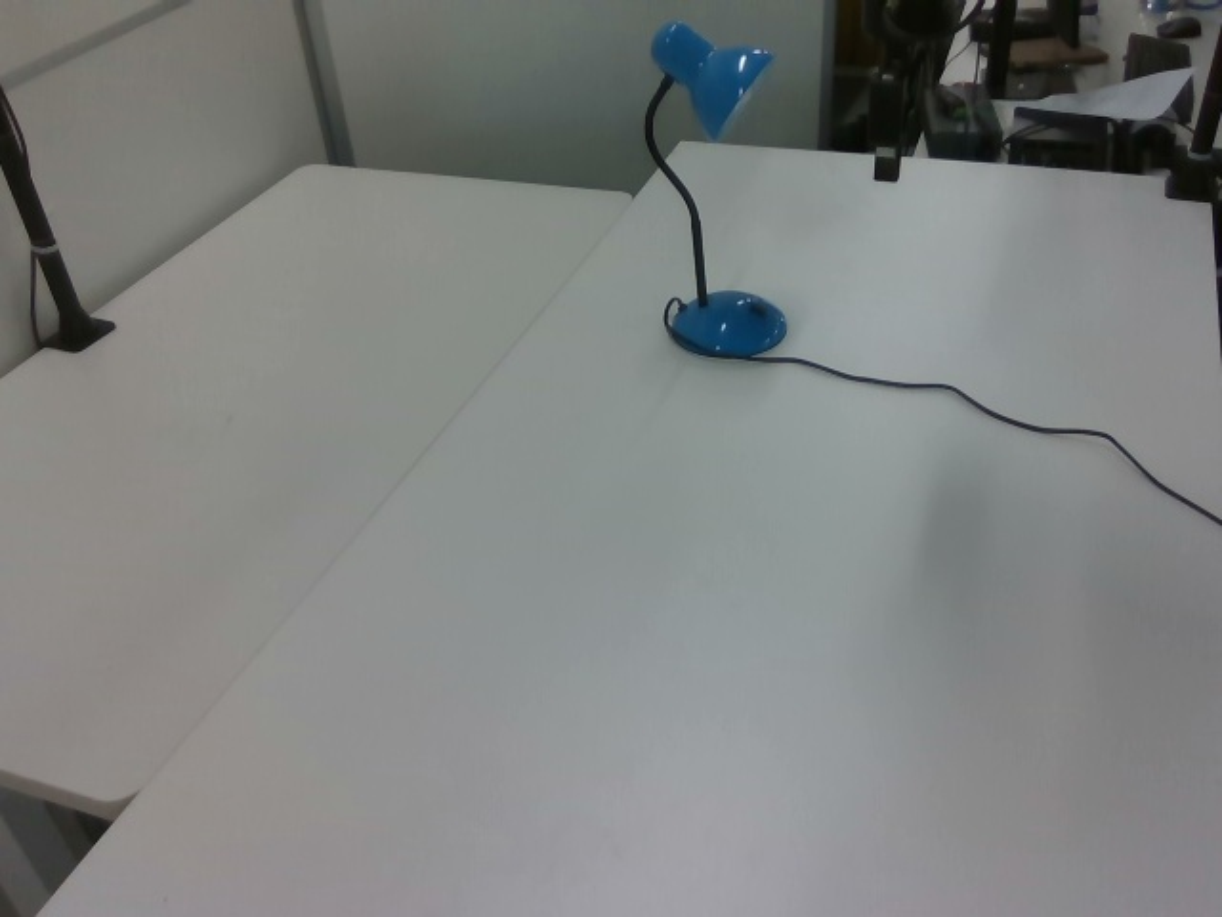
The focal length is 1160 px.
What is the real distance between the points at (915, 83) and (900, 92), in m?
0.046
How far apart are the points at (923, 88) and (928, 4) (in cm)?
10.6
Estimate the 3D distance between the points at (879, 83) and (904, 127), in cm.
5.5
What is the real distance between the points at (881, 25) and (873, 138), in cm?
8.9
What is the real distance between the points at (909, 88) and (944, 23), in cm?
5.8
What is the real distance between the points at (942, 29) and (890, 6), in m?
0.048
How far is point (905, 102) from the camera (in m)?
0.996
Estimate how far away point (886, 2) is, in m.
0.939
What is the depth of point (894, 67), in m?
0.968
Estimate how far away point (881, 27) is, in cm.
95.5
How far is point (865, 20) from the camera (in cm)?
97.0
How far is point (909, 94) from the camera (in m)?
0.989
